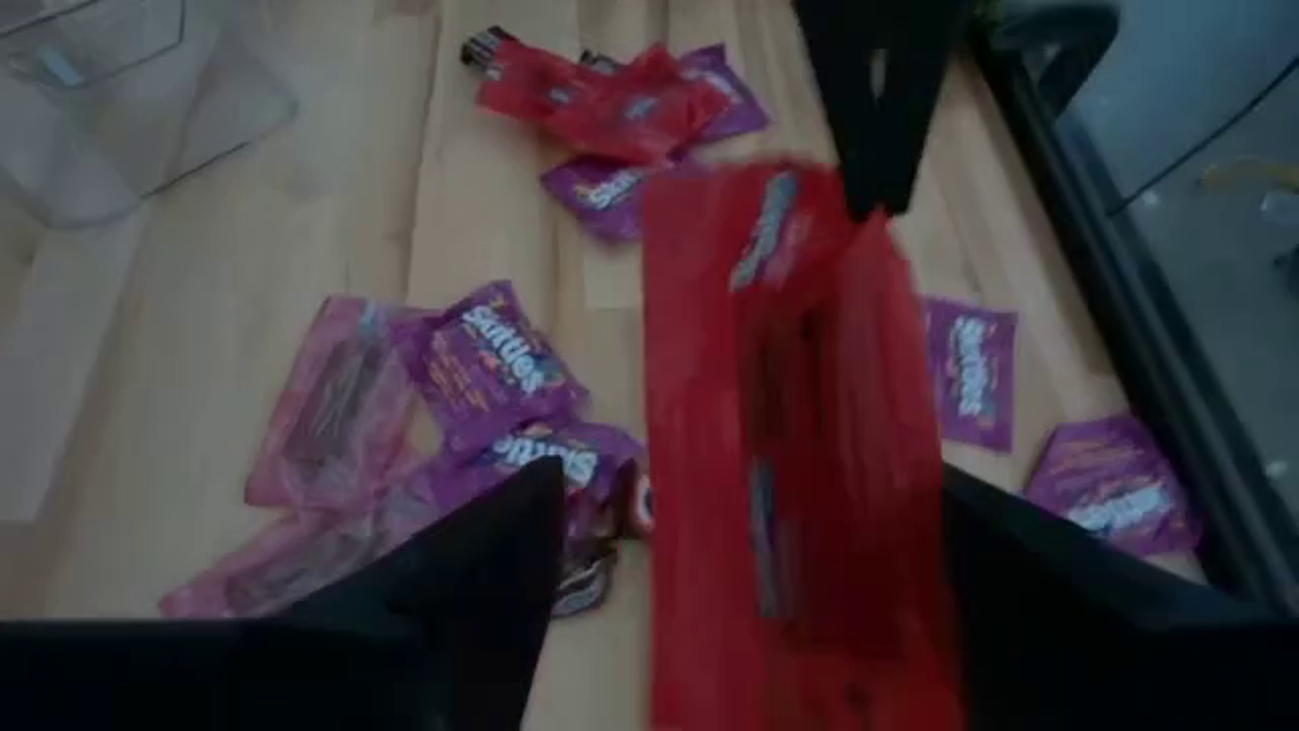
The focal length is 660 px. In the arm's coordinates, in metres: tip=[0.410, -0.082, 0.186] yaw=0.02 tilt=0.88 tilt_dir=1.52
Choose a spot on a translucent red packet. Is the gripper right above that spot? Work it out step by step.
Translucent red packet: pixel (804, 640)
Where the gripper would land: (715, 491)
Gap right in the picture ≈ 0.014 m
Gap up in the picture ≈ -0.023 m
Picture right, in the arm's axes = (cos(yaw), sin(yaw)) = (cos(0.02), sin(0.02)) = (1.000, 0.020)
Picture up, in the arm's axes = (-sin(yaw), cos(yaw)) = (-0.020, 1.000)
Move = gap right · picture right + gap up · picture up = 0.014 · (1.000, 0.020) + (-0.023) · (-0.020, 1.000) = (0.014, -0.023) m
Target = tip + move = (0.410, -0.082) + (0.014, -0.023) = (0.424, -0.105) m
Distance to move = √(0.014² + (-0.023)²) = 0.027 m
Lined up (within 0.02 m)? 0.027 ≥ 0.02, so no
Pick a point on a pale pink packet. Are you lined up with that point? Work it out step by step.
Pale pink packet: pixel (335, 429)
Where the gripper would land: (715, 491)
Gap right in the picture ≈ -0.143 m
Gap up in the picture ≈ 0.089 m
Picture right, in the arm's axes = (cos(yaw), sin(yaw)) = (cos(0.02), sin(0.02)) = (1.000, 0.020)
Picture up, in the arm's axes = (-sin(yaw), cos(yaw)) = (-0.020, 1.000)
Move = gap right · picture right + gap up · picture up = -0.143 · (1.000, 0.020) + 0.089 · (-0.020, 1.000) = (-0.145, 0.086) m
Target = tip + move = (0.410, -0.082) + (-0.145, 0.086) = (0.265, 0.004) m
Distance to move = √((-0.145)² + 0.086²) = 0.169 m
Lined up (within 0.02 m)? 0.169 ≥ 0.02, so no
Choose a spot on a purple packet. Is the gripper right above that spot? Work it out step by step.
Purple packet: pixel (971, 331)
Where the gripper would land: (715, 491)
Gap right in the picture ≈ 0.180 m
Gap up in the picture ≈ 0.161 m
Picture right, in the arm's axes = (cos(yaw), sin(yaw)) = (cos(0.02), sin(0.02)) = (1.000, 0.020)
Picture up, in the arm's axes = (-sin(yaw), cos(yaw)) = (-0.020, 1.000)
Move = gap right · picture right + gap up · picture up = 0.180 · (1.000, 0.020) + 0.161 · (-0.020, 1.000) = (0.177, 0.165) m
Target = tip + move = (0.410, -0.082) + (0.177, 0.165) = (0.587, 0.083) m
Distance to move = √(0.177² + 0.165²) = 0.242 m
Lined up (within 0.02 m)? 0.242 ≥ 0.02, so no
